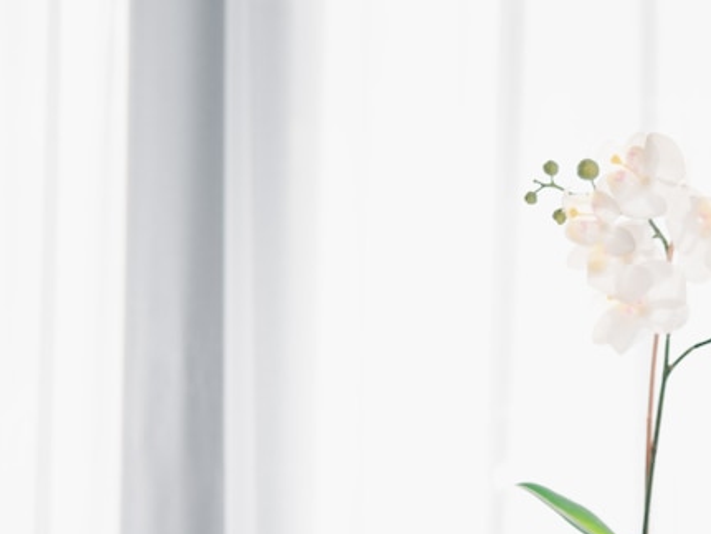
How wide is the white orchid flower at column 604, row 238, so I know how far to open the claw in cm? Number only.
7
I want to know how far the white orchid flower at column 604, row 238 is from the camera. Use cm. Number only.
163
